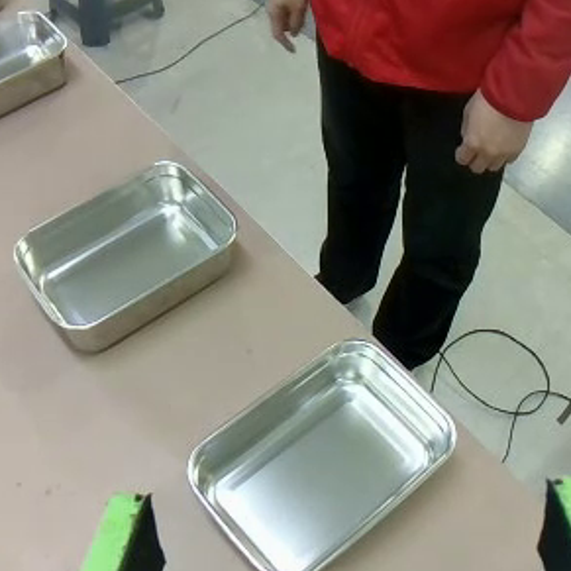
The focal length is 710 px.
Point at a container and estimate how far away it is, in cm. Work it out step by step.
Position in the image: (301, 475)
Edge pixels: (228, 533), (415, 383)
Size in the image = √((415 - 228)² + (533 - 383)²) = 240 px
True size ≈ 18.7 cm
Distance = focal length × true size / size in the image = 710 × 18.7 / 240 = 55.3 cm
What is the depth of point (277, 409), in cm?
55.3
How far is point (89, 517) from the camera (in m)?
0.525
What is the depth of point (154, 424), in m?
0.573
